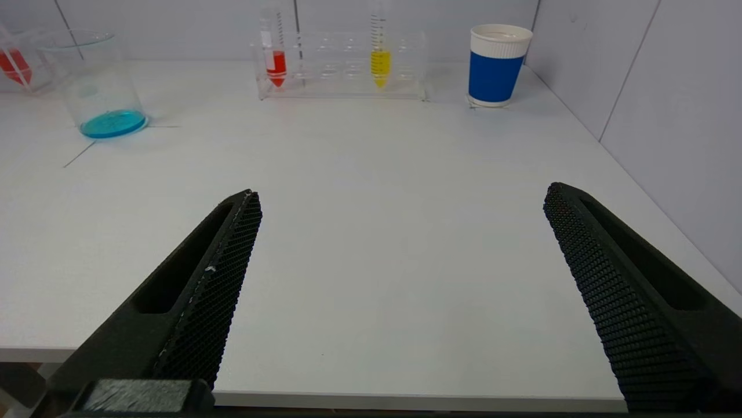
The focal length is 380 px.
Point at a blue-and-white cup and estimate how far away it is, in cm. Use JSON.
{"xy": [501, 41], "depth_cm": 45.5}
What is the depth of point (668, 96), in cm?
34.0
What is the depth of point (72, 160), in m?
0.408
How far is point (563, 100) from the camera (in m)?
0.533
